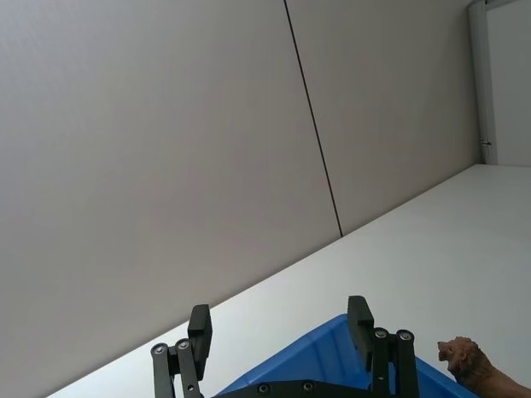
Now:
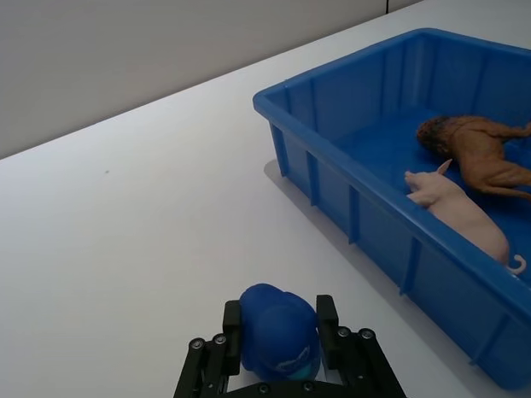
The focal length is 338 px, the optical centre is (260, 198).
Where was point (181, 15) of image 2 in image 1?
[158, 280]
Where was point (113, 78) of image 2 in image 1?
[96, 342]
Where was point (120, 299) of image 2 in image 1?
out of view
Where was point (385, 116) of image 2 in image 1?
hidden
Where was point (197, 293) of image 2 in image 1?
out of view
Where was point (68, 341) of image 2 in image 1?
out of view
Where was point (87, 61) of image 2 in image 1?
[73, 333]
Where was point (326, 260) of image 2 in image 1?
out of view
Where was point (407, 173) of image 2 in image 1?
out of view
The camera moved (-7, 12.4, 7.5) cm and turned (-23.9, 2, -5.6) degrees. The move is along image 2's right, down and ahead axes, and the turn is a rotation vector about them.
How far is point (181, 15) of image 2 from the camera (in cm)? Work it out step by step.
Match in image 1: (158, 280)
Lens distortion: small
Corrected for the turn = (158, 280) rotated by (23.9, -2, 5.6) degrees = (145, 126)
Disparity in y = 126 - 15 = 111 px
Pixels from centre = 126 - 198 = -72 px
Depth = (focal length × move down - pixels from centre × move ahead) / disparity = (338 × 12.4 - (-72) × 7.5) / 111 = (4191.2 - (-540)) / 111 = 4731.2 / 111 = 42.6 cm
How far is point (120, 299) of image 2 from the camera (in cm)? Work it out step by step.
Match in image 1: out of view, so can't triangulate
Estimated depth ≈ 22.4 cm
